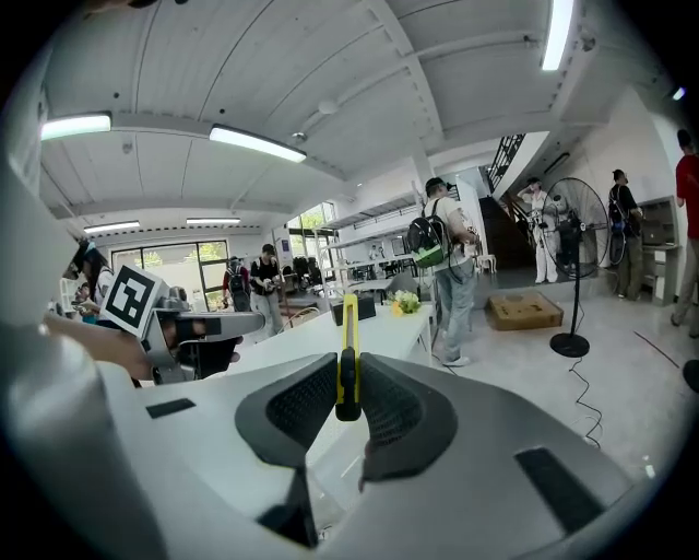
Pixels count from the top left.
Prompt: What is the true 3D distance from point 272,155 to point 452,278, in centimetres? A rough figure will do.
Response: approx. 291 cm

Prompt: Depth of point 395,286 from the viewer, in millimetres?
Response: approx. 2143 mm

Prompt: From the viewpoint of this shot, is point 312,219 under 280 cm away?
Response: no

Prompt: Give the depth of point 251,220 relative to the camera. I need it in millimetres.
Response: approx. 4483 mm

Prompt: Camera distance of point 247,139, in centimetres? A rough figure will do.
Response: approx. 126 cm

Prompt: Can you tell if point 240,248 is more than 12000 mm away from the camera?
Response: no

